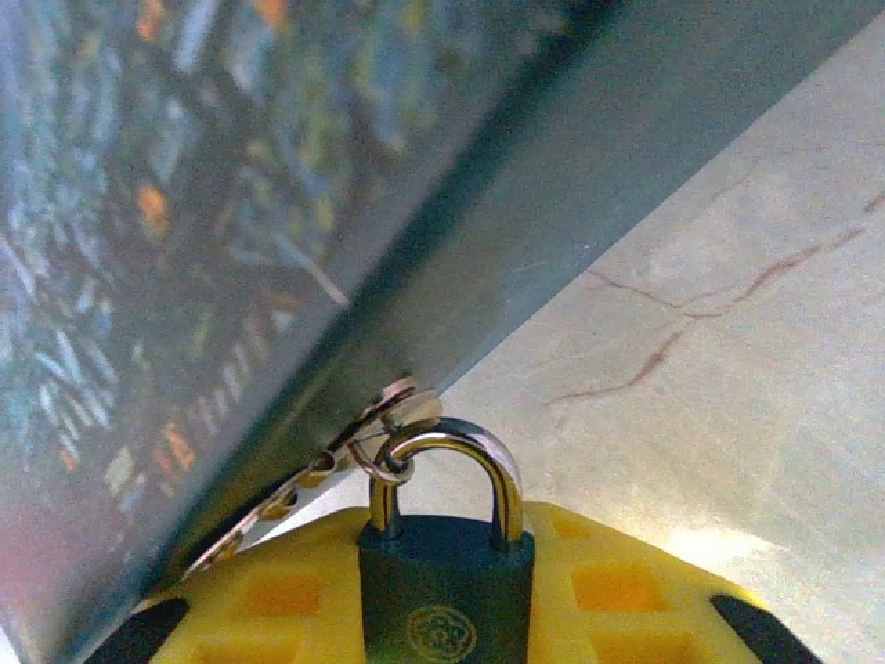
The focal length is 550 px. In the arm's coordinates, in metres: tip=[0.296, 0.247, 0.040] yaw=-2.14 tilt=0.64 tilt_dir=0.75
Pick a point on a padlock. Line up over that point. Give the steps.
Padlock: pixel (445, 609)
Going straight down, the gripper lands at: (524, 464)
Gap right in the image ~ 0.011 m (measured in the arm's xy plane; from this camera angle, the point appears left of the landing spot)
Gap up in the image ~ 0.005 m (measured in the arm's xy plane; from this camera angle, the point appears below the landing spot)
Image right, in the arm's axes = (cos(yaw), sin(yaw)) = (cos(-2.14), sin(-2.14)) = (-0.539, -0.842)
Image up, in the arm's axes = (-sin(yaw), cos(yaw)) = (0.842, -0.539)
Move = gap right * image right + gap up * image up = 0.011 * (-0.539, -0.842) + 0.005 * (0.842, -0.539) = (-0.002, -0.012) m
Target = tip + move = (0.296, 0.247) + (-0.002, -0.012) = (0.294, 0.235) m
Distance to move = sqrt((-0.002)**2 + (-0.012)**2) = 0.012 m
Lined up before moving (within 0.02 m)? 0.012 < 0.02, so yes
